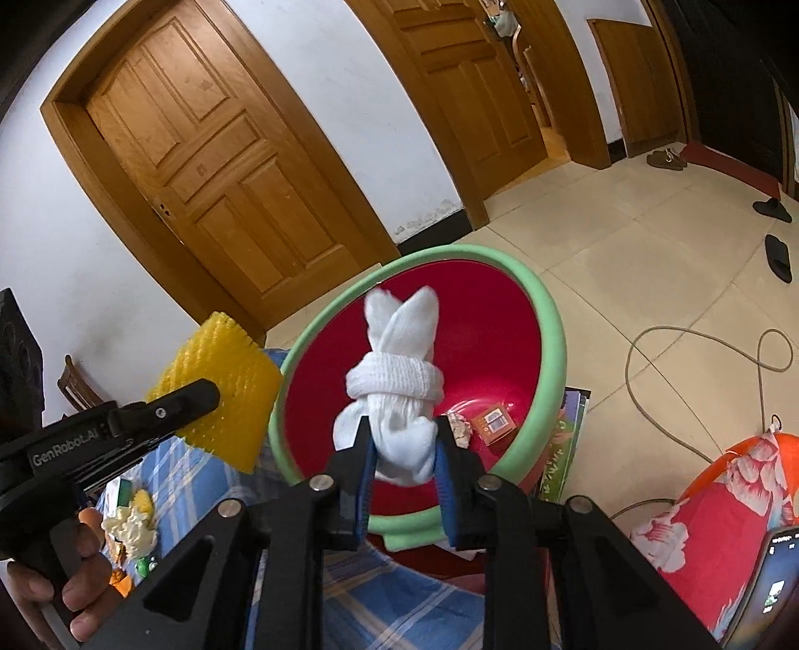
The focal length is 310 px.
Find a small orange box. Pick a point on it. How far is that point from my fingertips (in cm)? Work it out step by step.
Where the fingertips would meet: at (402, 432), depth ~ 12.9 cm
Small orange box: at (495, 423), depth ~ 35.8 cm
Ahead = object depth - fingertip depth = 35.8 - 12.9 = 22.9 cm
Right of the fingertips ~ 11.6 cm
Down from the fingertips ~ 5.6 cm
Straight-line distance = sqrt(ahead**2 + right**2 + down**2) = sqrt(22.9**2 + 11.6**2 + 5.6**2) = 26.3 cm
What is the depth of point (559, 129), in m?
1.316
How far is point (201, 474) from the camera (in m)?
0.224
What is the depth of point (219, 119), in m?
0.883
